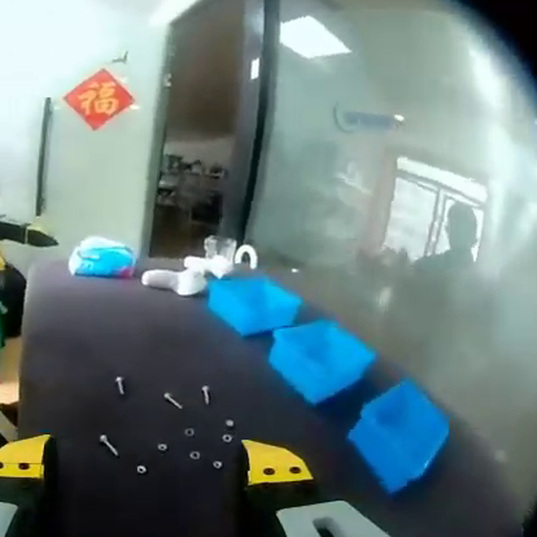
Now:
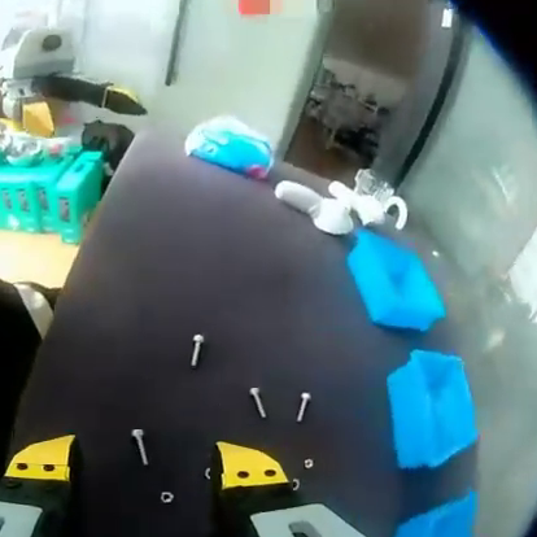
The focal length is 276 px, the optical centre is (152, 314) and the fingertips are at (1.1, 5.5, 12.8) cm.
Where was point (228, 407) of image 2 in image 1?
[156, 409]
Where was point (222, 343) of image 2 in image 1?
[135, 377]
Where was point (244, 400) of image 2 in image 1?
[163, 402]
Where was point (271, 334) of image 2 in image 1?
[166, 364]
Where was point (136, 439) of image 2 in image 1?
[103, 440]
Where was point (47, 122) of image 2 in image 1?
out of view
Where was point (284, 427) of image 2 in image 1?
[199, 409]
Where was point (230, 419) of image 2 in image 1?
[159, 415]
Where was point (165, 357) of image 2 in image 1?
[101, 394]
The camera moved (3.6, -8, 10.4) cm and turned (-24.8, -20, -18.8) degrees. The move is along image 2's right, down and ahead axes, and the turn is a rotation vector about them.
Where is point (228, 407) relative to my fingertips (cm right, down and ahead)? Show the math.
In image 1: (156, 409)
Lens distortion: small
Without the rotation = (156, 409) rotated by (24.8, 20, 18.8) degrees = (242, 301)
Parallax in y = 301 - 407 = -106 px
Pixels from centre = 301 - 314 = -13 px
Depth = (focal length * move down - pixels from centre * move ahead) / parallax = (276 * (-8) - (-13) * 10.4) / (-106) = (-2208 - (-135.2)) / (-106) = -2072.8 / (-106) = 19.6 cm
Right of the camera: about 5.8 cm
Down from the camera: about 7.2 cm
From the fingertips = (right, down, depth) - fingertips = (5.8, 7.2, 19.6) - (1.1, 5.5, 12.8) = (4.7, 1.7, 6.8) cm
Is that point where the fingertips would close? no
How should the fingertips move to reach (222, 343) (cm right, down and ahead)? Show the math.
In image 1: (135, 377)
Lens distortion: small
Without the rotation = (135, 377) rotated by (24.8, 20, 18.8) degrees = (233, 264)
Parallax in y = 264 - 343 = -79 px
Pixels from centre = 264 - 314 = -50 px
Depth = (focal length * move down - pixels from centre * move ahead) / parallax = (276 * (-8) - (-50) * 10.4) / (-79) = (-2208 - (-520)) / (-79) = -1688 / (-79) = 21.4 cm
Right of the camera = (x - centre x) * depth / focal length = (222 - 152) * 21.4 / 276 = 5.4 cm
Down from the camera = (y - centre y) * depth / focal length = (343 - 314) * 21.4 / 276 = 2.2 cm
From the fingertips = (right, down, depth) - fingertips = (5.4, 2.2, 21.4) - (1.1, 5.5, 12.8) = (4.3, -3.3, 8.6) cm
Is that point where the fingertips would close? no
